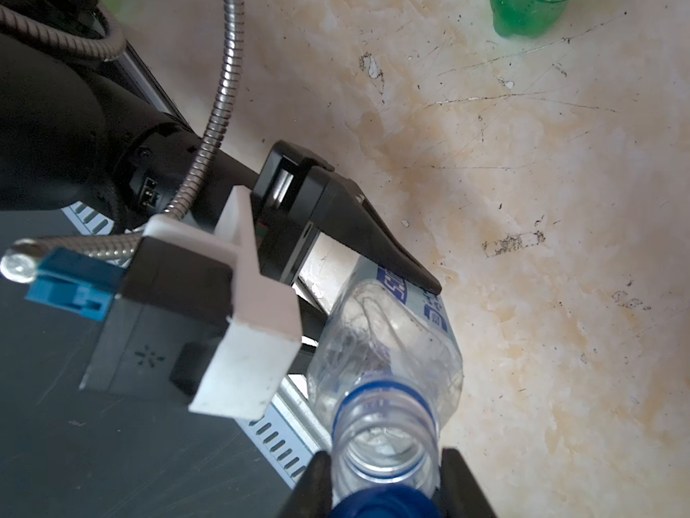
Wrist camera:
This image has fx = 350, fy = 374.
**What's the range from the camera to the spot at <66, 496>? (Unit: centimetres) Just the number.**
38.6

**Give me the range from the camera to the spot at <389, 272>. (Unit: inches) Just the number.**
6.9

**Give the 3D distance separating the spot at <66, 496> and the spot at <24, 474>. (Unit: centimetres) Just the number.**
4.4

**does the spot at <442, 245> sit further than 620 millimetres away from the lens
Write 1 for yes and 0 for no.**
0

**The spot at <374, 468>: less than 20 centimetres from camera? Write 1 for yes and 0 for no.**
1

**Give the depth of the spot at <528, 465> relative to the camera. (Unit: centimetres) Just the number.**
33.3

